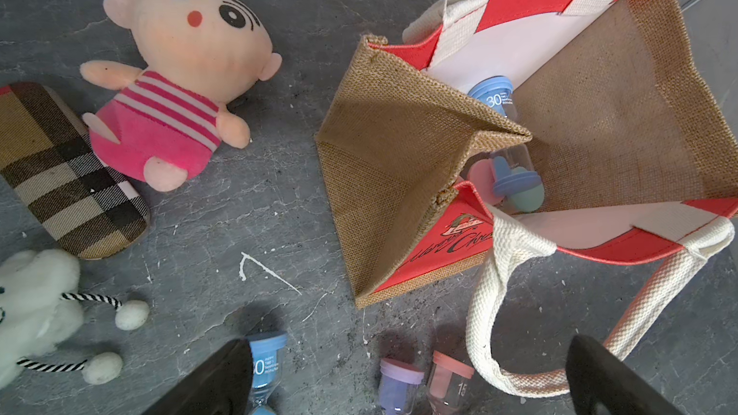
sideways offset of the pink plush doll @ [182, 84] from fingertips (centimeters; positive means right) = -19.6
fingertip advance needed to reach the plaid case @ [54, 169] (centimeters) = 17.5
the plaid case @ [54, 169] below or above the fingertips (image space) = above
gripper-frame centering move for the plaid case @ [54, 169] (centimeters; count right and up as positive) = (-28.7, -2.6)
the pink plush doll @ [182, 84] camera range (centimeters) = 28.1
